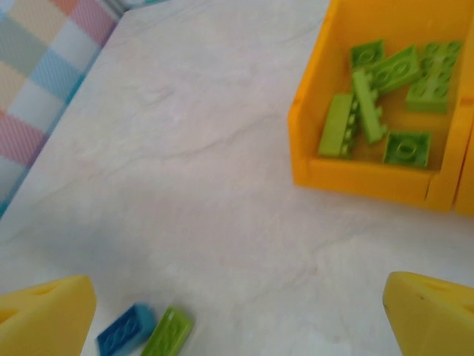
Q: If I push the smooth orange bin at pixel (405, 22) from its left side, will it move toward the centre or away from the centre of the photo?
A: away from the centre
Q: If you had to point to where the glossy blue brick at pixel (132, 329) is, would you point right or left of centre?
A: left
